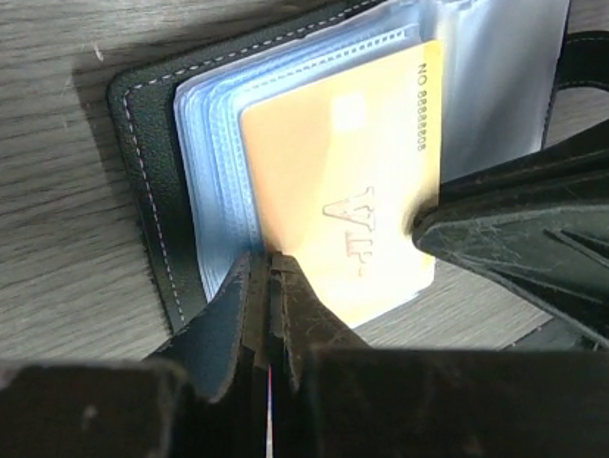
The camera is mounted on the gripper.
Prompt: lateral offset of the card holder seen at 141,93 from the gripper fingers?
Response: Left: 0.9 inches.

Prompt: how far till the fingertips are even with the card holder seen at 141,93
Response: 0.3 inches.

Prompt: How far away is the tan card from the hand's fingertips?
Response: 1.4 inches.

